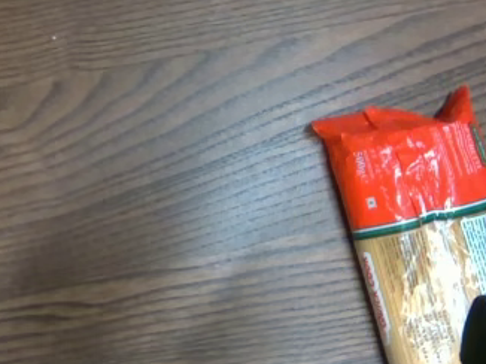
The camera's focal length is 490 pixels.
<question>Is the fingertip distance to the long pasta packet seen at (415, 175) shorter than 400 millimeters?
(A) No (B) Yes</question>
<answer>(B)</answer>
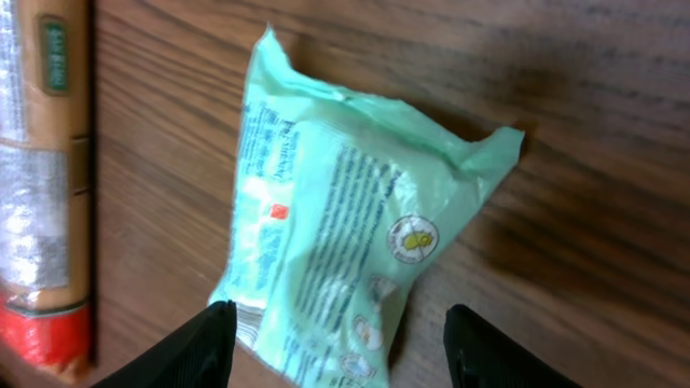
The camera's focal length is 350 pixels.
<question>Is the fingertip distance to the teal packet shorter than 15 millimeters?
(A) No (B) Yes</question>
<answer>(A)</answer>
